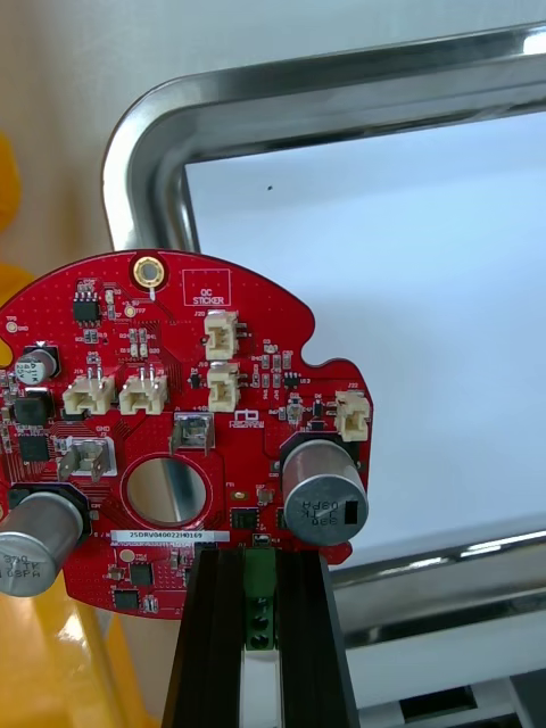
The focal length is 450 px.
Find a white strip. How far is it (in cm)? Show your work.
Position in the image: (171, 535)
Endpoints: (110, 537), (229, 537)
Size in the image = 229 - 110 = 119 px
Physical size ≈ 2.9 cm
Depth = focal length * physical size / size in the image = 450 * 2.9 / 119 = 11.0 cm
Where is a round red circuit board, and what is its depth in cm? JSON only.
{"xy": [183, 387], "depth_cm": 10.0}
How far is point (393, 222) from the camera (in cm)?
20.1
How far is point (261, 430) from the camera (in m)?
0.103
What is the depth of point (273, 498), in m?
0.106
